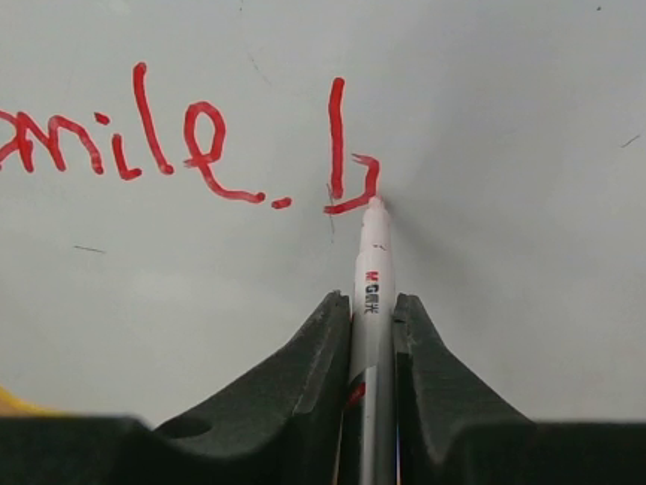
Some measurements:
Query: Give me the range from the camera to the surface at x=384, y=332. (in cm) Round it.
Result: approx. 13 cm
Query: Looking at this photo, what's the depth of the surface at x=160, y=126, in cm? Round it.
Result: approx. 19 cm
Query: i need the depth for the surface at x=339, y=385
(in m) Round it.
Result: approx. 0.11 m
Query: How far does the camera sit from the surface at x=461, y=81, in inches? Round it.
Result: approx. 6 in
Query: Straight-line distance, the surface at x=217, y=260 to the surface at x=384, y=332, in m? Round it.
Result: approx. 0.10 m
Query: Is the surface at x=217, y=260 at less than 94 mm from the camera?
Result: no
